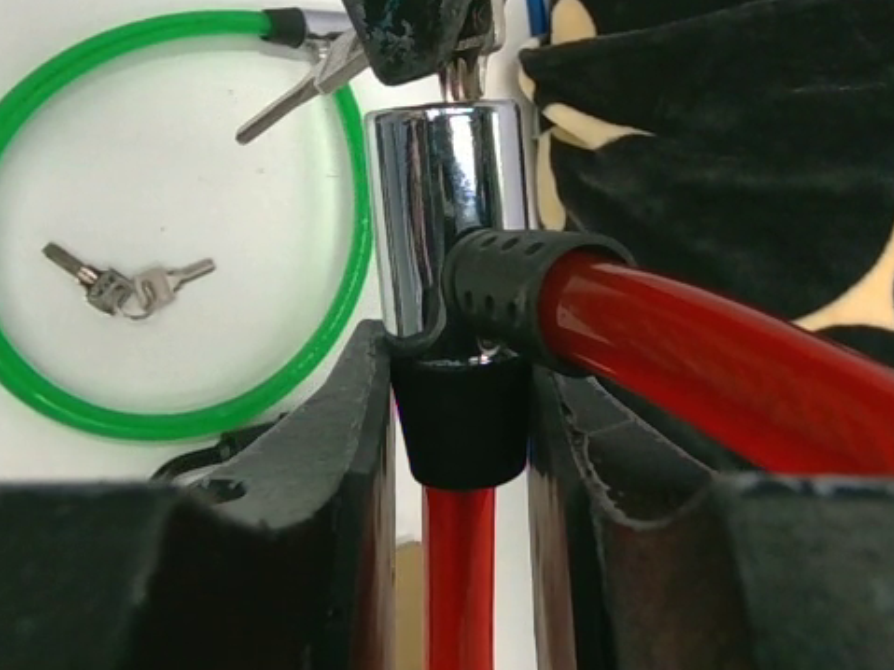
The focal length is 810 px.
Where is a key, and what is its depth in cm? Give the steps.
Location: (111, 288)
Endpoints: (55, 264), (126, 300)
Apparent size = √((126 - 55)² + (300 - 264)²) = 80 px
Physical size ≈ 3.3 cm
Distance = focal length · physical size / apparent size = 810 · 3.3 / 80 = 33.4 cm
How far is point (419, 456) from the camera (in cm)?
12.6
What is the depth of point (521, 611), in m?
0.490
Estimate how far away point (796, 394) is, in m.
0.066
